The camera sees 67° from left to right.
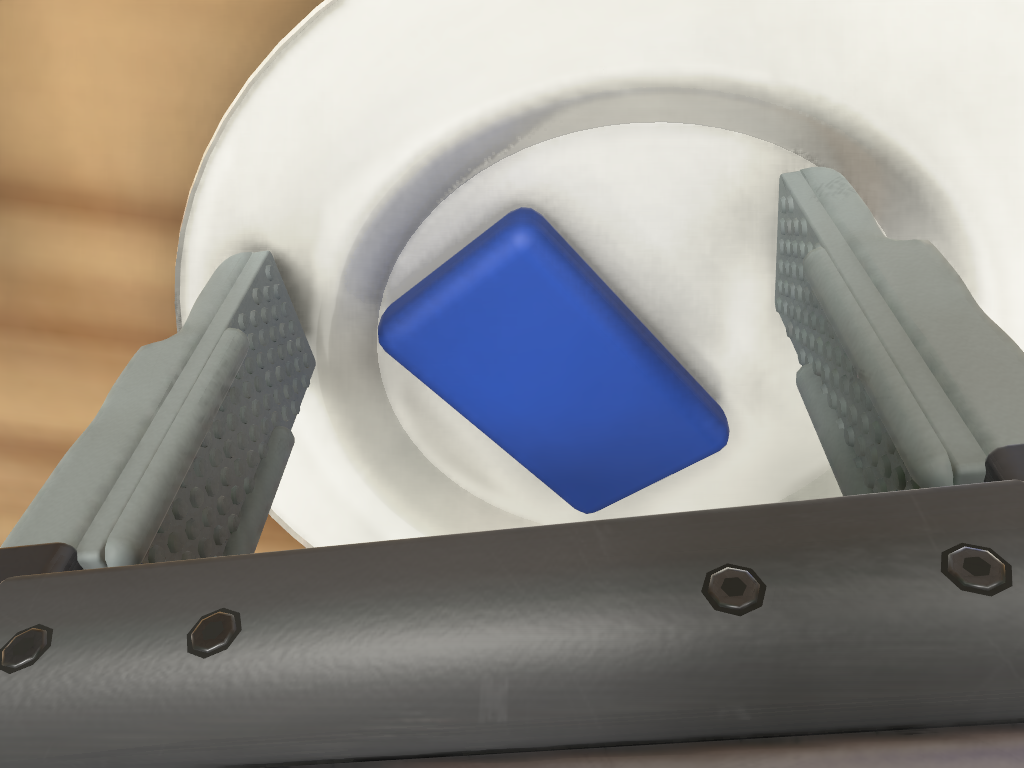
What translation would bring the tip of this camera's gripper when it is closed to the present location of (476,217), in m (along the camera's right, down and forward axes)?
(-0.010, -0.013, 0.005)

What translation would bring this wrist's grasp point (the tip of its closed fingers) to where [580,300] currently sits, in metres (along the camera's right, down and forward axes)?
(0.011, 0.005, 0.001)

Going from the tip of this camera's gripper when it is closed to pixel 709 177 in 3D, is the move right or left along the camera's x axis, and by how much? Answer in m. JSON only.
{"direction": "right", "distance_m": 0.035}

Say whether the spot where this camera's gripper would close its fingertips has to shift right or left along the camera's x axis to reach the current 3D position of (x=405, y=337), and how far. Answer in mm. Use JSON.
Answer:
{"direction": "left", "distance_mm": 25}

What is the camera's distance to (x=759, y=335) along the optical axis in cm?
17.2

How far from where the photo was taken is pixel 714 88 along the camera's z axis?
5.09 inches

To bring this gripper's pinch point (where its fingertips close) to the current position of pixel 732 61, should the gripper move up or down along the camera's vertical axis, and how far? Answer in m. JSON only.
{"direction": "up", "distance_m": 0.031}

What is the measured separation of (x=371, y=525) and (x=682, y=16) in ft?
0.47

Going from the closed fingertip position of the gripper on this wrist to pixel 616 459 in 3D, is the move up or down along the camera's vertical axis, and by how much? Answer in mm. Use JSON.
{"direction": "down", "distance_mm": 39}

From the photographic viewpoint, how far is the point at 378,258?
16.1 centimetres

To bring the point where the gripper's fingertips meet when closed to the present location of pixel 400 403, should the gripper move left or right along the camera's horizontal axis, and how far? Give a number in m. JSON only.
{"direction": "left", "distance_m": 0.030}

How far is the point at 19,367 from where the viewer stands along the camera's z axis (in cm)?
19.4

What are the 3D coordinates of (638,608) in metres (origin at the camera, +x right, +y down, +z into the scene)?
(0.010, 0.018, 0.061)

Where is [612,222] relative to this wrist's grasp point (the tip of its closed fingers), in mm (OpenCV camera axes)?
(17, -11, 4)

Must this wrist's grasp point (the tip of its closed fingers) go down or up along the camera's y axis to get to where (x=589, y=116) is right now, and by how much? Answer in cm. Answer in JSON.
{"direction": "up", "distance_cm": 2.7}

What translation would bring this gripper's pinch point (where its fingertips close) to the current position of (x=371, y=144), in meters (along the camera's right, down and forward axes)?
(-0.028, -0.021, -0.015)

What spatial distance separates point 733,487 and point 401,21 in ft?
0.46

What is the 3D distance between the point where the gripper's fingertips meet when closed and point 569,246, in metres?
0.01

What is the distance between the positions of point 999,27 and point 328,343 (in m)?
0.13

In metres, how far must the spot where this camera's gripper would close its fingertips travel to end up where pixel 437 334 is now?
0.02
